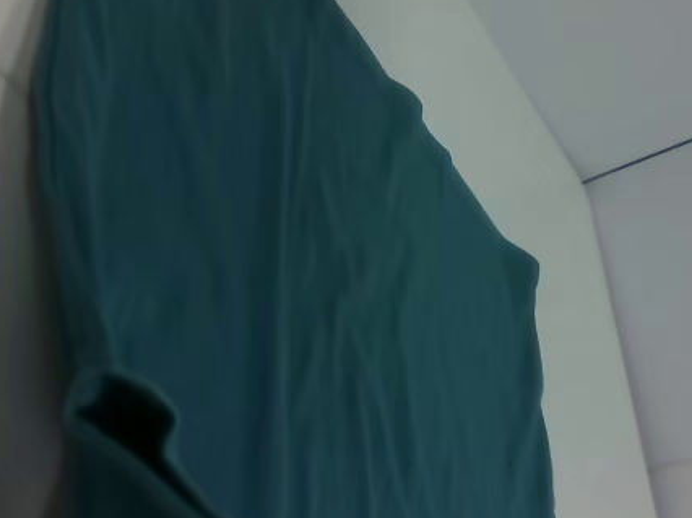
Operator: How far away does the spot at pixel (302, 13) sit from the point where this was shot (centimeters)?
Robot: 60.2
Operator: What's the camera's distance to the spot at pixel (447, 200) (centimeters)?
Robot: 72.3
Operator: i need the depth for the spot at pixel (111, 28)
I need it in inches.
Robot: 16.0
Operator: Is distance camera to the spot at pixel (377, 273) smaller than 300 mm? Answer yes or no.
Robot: no
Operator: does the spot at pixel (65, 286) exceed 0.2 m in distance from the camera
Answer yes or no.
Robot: yes
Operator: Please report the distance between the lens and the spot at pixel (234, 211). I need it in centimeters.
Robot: 44.9
